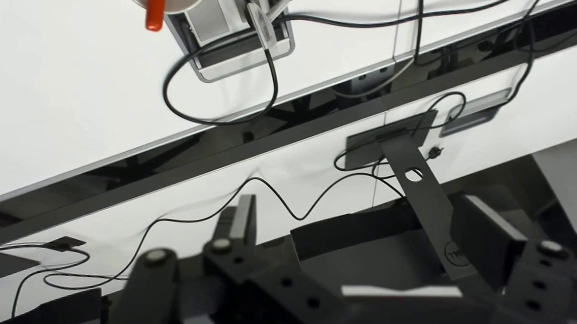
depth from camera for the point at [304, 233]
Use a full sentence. Along the camera's viewing axis, the point at [304, 233] is 84.9 cm out.
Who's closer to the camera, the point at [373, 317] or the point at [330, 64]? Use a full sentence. Of the point at [373, 317] and the point at [330, 64], the shallower in depth is the point at [373, 317].
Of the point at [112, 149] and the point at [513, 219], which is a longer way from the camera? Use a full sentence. Between the point at [112, 149] and the point at [513, 219], the object deeper in the scene is the point at [513, 219].
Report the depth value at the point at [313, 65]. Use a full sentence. The scene depth at the point at [313, 65] is 63.2 cm.
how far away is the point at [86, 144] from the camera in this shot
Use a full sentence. Relative to the camera, the point at [86, 144] sits at a depth of 63.1 cm.
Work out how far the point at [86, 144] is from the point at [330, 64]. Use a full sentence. The 3D distance between the point at [86, 144] and the point at [330, 64] comes to 45.2 cm.
